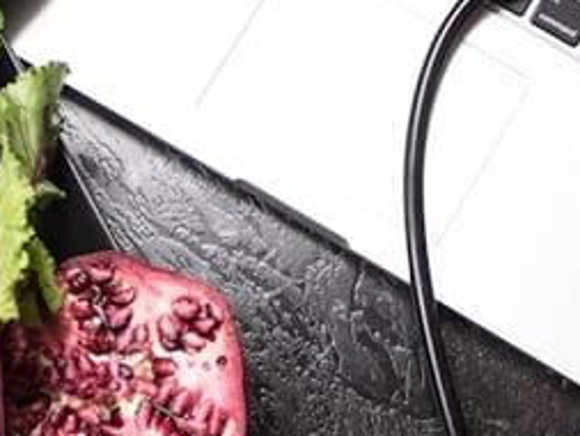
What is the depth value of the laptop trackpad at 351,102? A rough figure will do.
36 inches.
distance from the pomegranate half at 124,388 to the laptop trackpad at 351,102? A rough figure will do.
6 inches.
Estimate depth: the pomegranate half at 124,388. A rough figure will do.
33 inches.
